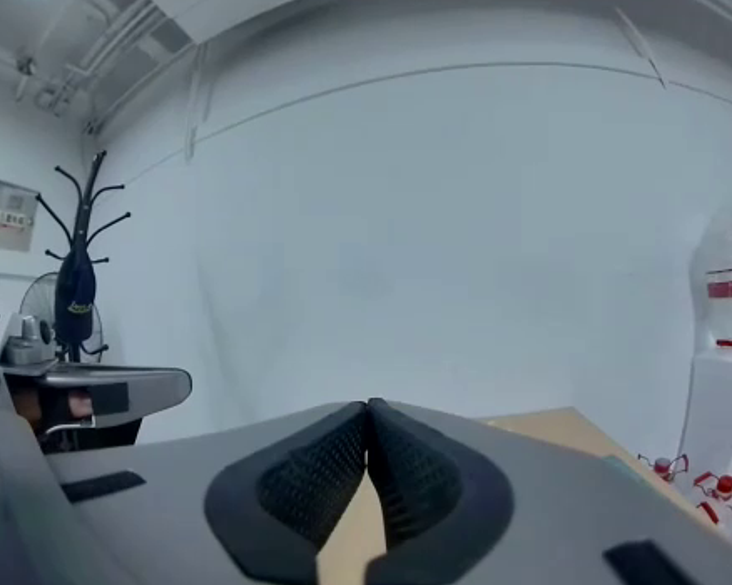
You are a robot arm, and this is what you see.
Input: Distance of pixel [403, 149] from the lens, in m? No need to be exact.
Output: It's roughly 1.0 m from the lens.
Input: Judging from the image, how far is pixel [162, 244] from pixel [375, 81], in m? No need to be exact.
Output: Somewhere around 1.6 m.
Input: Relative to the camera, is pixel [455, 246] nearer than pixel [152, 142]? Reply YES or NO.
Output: YES.
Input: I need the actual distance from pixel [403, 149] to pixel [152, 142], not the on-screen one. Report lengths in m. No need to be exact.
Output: That's roughly 2.1 m.
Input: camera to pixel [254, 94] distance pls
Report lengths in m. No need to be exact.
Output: The camera is 1.3 m from pixel [254, 94].
